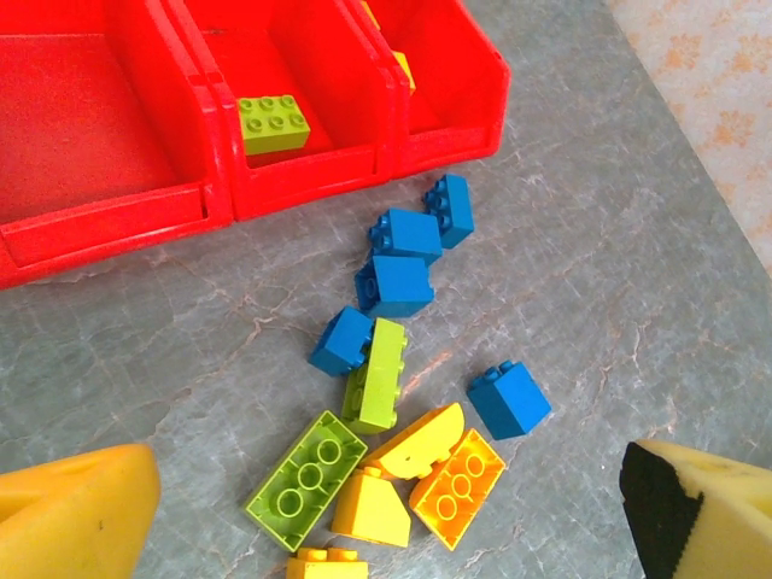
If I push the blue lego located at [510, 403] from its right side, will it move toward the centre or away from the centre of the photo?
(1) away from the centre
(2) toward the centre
2
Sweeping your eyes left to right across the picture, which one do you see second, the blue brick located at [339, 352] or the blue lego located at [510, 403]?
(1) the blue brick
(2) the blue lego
2
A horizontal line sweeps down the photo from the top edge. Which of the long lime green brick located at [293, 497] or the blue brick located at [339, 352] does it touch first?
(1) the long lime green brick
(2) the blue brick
2
